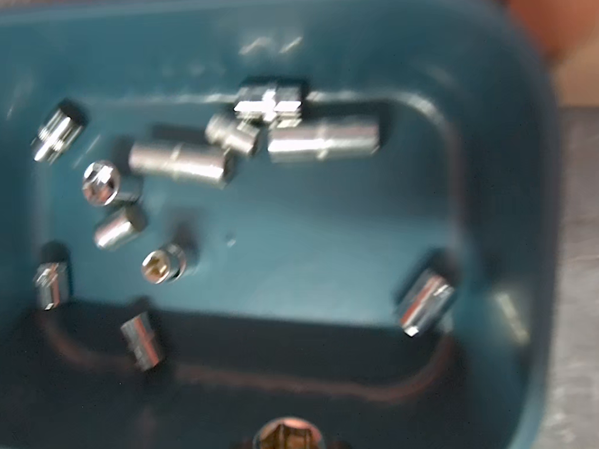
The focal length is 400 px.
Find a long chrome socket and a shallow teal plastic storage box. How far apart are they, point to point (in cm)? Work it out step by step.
Long chrome socket: at (186, 163), depth ≈ 18.8 cm
Shallow teal plastic storage box: at (315, 239), depth ≈ 19.3 cm
Difference in the image plane ≈ 7.0 cm
Depth difference = 19.3 − 18.8 = 0.5 cm
Total distance = √(difference in the image plane² + depth difference²) = √(7.0² + 0.5²) = 7.0 cm
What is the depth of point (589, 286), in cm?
17.5
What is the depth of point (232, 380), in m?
0.203
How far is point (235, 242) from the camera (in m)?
0.201
